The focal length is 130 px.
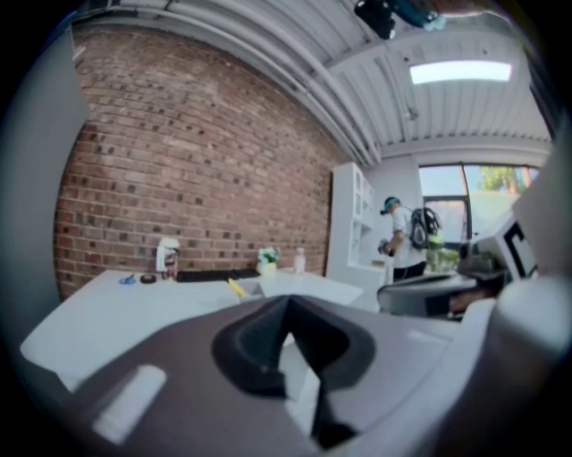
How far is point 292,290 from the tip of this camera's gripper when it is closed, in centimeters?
55.6

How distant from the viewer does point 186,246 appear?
60.5 cm

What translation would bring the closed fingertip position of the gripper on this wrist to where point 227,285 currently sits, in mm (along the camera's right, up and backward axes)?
(-281, -209, -455)

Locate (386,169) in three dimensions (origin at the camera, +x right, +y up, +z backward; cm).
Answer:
(188.0, 112.3, -207.8)

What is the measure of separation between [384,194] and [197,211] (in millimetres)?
2697

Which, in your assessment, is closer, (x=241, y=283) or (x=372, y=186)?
(x=241, y=283)

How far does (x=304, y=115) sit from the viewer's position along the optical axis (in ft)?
4.036

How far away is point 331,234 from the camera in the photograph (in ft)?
4.751

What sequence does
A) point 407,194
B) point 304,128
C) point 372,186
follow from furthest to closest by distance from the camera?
1. point 372,186
2. point 407,194
3. point 304,128

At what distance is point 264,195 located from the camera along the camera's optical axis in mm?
938

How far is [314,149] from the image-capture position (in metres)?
1.336

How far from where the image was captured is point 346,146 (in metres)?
1.898

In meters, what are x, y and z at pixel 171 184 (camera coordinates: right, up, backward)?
(-0.583, 0.224, -0.539)

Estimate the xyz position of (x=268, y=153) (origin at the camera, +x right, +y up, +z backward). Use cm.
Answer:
(-13.8, 57.6, -94.1)

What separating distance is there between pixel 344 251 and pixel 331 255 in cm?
16.3

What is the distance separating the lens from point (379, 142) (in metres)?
2.014

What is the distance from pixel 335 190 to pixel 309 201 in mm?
418

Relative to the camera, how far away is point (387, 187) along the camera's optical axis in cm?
204.3

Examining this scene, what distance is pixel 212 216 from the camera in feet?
2.292

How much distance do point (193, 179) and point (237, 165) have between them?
286mm

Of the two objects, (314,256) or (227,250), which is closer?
(227,250)

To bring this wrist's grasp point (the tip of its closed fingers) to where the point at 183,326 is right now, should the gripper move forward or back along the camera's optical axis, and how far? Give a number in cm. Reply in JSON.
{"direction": "back", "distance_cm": 6.6}

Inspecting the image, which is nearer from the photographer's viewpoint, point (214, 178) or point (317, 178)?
point (214, 178)

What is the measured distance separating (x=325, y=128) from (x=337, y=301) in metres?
1.972

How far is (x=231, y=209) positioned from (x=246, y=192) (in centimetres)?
15.4

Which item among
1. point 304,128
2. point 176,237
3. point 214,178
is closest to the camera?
point 176,237

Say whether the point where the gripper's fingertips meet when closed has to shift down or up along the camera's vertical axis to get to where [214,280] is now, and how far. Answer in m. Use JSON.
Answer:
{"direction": "down", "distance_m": 0.197}
